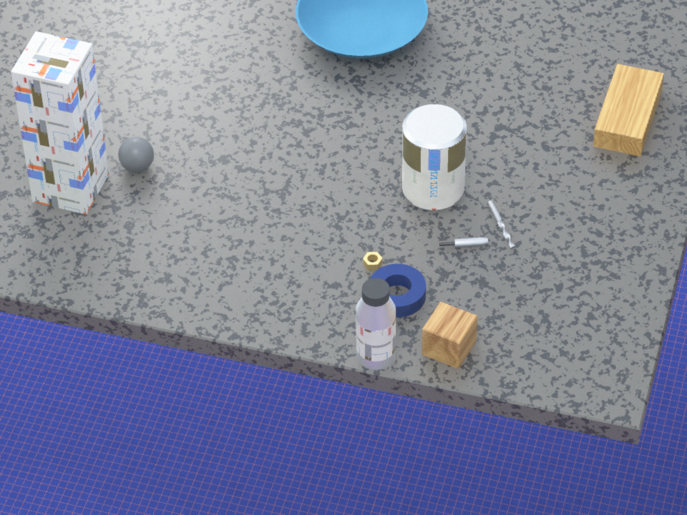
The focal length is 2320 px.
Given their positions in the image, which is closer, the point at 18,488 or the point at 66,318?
the point at 66,318

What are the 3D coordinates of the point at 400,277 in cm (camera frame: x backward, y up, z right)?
(-264.4, -2.3, 6.5)

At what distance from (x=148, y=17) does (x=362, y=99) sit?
315 millimetres

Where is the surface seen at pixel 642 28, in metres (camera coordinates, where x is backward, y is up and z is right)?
(-2.942, 0.291, 0.380)

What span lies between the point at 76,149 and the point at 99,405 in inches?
37.06

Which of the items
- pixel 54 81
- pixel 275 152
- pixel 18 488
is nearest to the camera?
pixel 54 81

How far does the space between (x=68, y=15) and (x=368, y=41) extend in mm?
390

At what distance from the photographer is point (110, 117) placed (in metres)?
2.846

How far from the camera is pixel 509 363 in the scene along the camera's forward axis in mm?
2575

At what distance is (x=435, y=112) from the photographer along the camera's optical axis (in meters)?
2.687

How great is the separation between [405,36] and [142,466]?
878mm

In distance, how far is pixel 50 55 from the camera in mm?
2610

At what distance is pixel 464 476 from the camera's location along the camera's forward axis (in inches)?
134.94

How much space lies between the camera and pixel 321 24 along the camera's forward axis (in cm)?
294.5

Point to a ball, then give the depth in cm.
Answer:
(136, 154), 275.1 cm

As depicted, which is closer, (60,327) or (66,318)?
(66,318)

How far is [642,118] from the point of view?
2789mm

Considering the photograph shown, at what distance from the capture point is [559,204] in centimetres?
273.7
